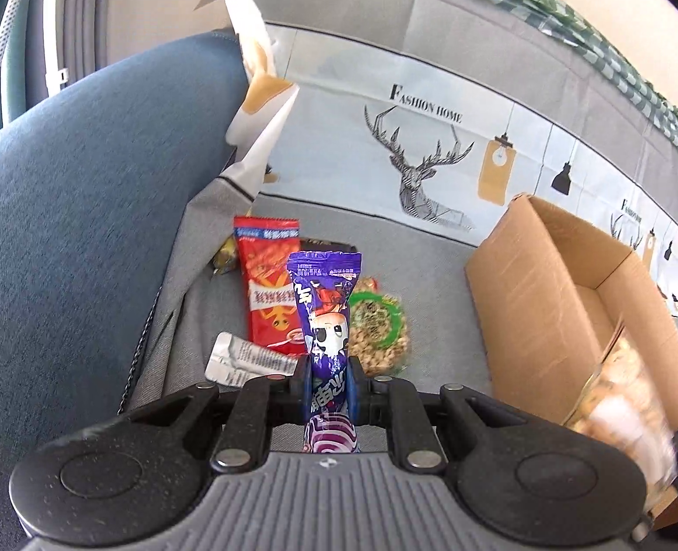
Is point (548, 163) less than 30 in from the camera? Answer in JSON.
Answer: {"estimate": true}
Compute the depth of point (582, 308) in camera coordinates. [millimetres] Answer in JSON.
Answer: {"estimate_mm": 203}
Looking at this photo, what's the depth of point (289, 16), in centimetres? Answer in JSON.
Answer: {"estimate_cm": 36.9}
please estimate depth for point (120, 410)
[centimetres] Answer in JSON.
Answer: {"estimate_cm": 15.9}
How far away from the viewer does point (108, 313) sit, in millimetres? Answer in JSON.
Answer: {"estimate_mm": 141}
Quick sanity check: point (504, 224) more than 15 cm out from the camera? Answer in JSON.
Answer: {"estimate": true}
